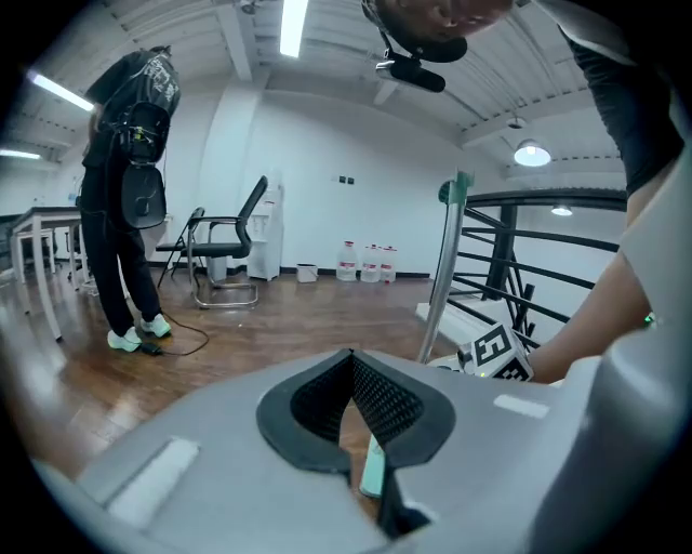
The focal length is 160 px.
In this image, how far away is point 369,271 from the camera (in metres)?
2.109

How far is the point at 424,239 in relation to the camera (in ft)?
8.090

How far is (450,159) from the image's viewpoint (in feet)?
7.069

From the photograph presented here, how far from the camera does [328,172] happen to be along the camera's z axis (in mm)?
1866

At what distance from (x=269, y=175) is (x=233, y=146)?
0.608 metres

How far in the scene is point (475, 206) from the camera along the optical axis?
840 millimetres

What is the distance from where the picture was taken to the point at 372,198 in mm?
2098

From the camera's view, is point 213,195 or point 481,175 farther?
point 481,175

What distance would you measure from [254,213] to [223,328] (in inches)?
49.33

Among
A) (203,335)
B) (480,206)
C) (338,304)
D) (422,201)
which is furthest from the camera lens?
(422,201)

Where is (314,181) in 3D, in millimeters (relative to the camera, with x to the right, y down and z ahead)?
(-405, -1184, 1858)

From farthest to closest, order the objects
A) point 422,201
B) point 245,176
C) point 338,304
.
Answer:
point 422,201
point 245,176
point 338,304

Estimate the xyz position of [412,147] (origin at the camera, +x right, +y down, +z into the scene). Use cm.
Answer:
(99.6, -192.9, 198.6)

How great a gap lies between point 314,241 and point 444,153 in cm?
262.9

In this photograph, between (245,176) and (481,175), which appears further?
(481,175)

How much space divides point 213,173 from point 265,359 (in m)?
2.017

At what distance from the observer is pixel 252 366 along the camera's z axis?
0.595 metres

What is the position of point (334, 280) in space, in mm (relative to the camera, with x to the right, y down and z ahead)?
(-146, 66, 2006)

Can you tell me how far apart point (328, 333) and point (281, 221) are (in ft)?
4.971

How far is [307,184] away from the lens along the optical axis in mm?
1850

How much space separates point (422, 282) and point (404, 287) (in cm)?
50.6

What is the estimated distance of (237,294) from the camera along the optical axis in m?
1.260

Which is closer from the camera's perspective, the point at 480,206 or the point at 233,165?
the point at 480,206
